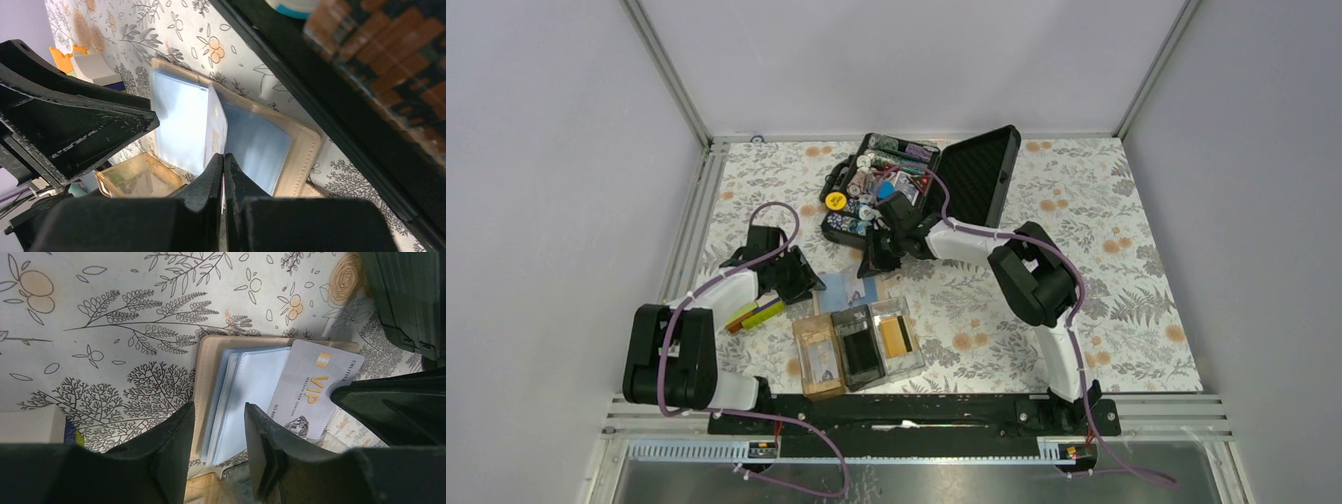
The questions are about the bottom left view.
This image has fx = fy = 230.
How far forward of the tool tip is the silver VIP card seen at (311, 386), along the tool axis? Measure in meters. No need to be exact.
Approx. 0.03 meters.

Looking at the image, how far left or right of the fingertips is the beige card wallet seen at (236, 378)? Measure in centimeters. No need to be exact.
1 centimeter to the right, approximately.

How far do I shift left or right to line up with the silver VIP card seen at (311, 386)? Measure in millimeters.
It's 73 millimeters to the right.

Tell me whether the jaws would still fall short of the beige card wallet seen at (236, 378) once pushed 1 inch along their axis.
no

